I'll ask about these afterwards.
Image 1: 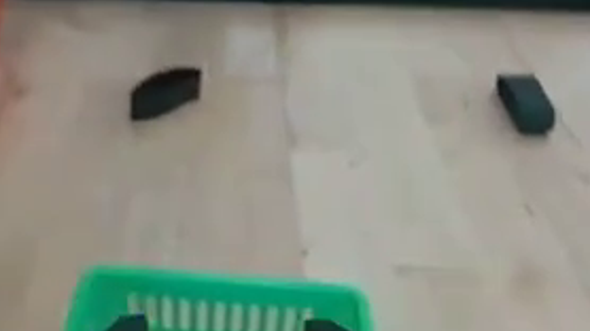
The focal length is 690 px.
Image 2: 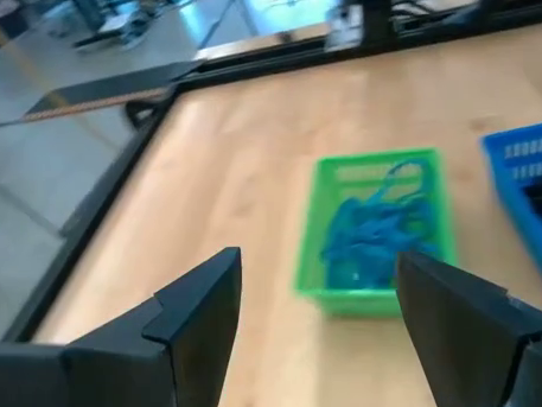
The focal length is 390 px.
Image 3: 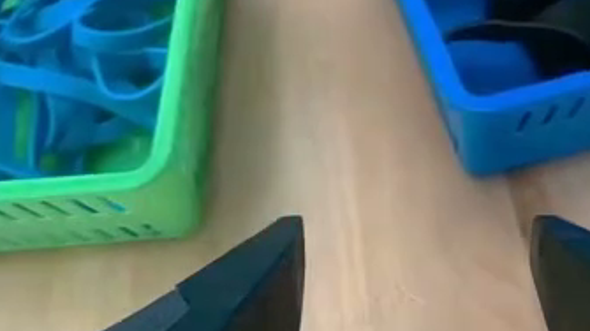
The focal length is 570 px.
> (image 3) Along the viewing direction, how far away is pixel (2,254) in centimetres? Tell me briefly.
Estimated at 19.0 cm.
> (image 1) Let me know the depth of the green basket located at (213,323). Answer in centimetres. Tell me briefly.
Close to 27.4 cm.
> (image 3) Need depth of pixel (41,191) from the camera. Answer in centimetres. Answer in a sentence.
The depth is 13.4 cm.
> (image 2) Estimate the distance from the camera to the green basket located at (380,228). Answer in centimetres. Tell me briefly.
31.8 cm from the camera.
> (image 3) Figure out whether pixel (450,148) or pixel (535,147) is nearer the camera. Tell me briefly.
Pixel (535,147), by the look of it.
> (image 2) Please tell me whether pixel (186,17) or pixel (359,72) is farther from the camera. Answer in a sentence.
I think pixel (186,17).
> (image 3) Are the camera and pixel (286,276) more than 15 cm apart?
No.
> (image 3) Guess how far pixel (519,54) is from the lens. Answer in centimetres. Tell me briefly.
Roughly 19.2 cm.
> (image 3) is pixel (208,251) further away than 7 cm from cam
Yes.
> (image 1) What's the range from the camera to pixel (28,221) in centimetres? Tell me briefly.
35.7 cm, roughly.
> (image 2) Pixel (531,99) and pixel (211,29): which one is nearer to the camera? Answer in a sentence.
That would be pixel (531,99).
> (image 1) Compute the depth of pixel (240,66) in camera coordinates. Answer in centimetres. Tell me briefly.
51.7 cm, roughly.
